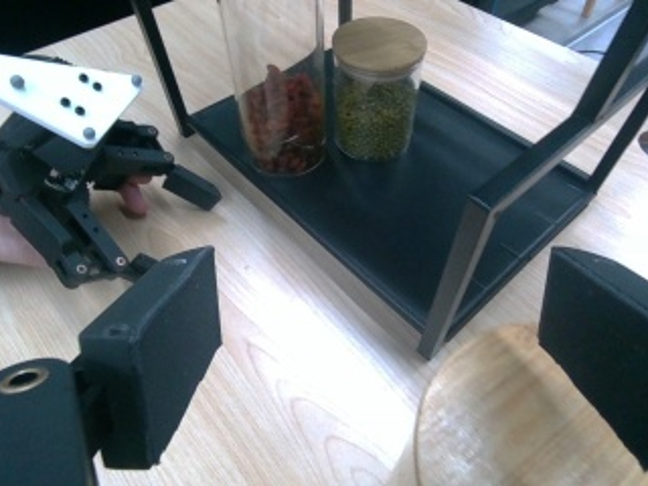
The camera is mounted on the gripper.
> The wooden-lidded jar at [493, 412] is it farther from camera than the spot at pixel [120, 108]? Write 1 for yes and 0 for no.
0
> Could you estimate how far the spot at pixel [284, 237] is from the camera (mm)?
331 mm
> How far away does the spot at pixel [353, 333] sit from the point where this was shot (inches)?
11.1 in
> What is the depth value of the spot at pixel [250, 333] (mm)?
285 mm
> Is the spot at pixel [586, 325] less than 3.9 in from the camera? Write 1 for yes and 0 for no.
1
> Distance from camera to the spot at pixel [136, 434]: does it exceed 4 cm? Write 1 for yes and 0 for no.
1
